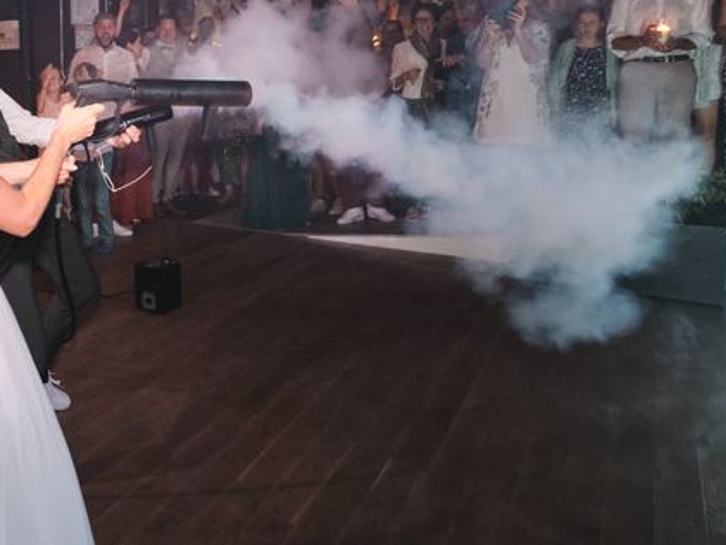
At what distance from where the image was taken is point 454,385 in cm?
373

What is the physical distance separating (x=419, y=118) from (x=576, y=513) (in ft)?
14.5

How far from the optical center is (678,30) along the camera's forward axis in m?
5.44

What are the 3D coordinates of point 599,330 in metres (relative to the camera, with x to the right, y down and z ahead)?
(1.32, 0.32, 4.53)

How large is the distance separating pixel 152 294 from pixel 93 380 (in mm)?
1027

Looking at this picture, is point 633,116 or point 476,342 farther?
point 633,116

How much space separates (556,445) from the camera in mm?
3166

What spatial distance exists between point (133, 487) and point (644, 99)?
4421 mm

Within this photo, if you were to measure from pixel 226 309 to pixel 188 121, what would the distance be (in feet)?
12.2

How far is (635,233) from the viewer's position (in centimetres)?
527

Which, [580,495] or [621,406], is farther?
[621,406]

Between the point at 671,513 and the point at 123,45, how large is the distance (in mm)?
6326

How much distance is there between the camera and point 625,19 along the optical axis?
5526mm

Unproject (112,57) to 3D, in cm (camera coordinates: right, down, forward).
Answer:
(-226, -194, 676)

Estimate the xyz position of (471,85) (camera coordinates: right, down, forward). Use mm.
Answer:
(883, -1534, 6400)

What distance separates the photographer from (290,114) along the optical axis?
22.5ft

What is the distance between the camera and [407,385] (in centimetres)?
371

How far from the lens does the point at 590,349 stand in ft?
13.9

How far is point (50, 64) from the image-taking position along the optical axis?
6.79 m

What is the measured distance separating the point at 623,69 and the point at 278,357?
3.34 meters

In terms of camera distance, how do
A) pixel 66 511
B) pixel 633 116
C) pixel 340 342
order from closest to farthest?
1. pixel 66 511
2. pixel 340 342
3. pixel 633 116

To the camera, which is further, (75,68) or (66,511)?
(75,68)

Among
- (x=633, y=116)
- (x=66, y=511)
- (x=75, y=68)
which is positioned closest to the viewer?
(x=66, y=511)
